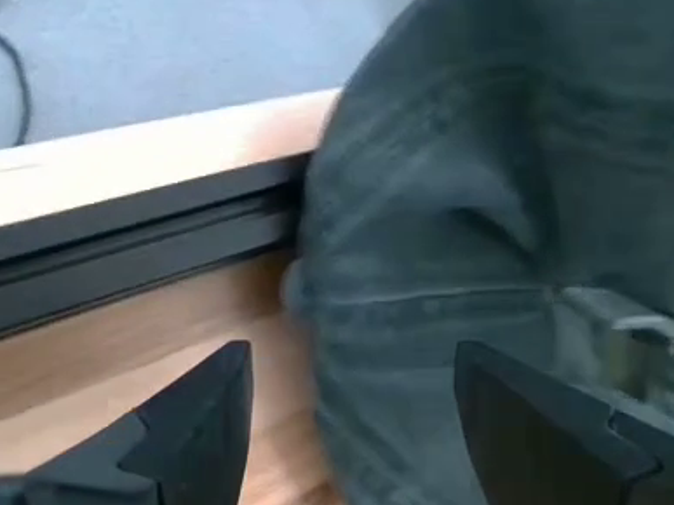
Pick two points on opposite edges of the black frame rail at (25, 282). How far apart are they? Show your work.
Actual span: about 2.0 cm
Opposite edges: (8, 226), (38, 322)
Span in pixels = sqrt((38 - 8)^2 + (322 - 226)^2) = 101 px
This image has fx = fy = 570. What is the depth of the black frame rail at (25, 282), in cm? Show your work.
Distance = focal length * actual span / span in pixels = 570 * 2.0 / 101 = 11.3 cm
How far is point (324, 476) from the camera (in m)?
0.15
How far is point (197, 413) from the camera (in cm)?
7.4
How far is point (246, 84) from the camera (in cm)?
111.8
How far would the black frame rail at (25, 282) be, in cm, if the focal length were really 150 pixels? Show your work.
Distance = focal length * actual span / span in pixels = 150 * 2.0 / 101 = 3.0 cm
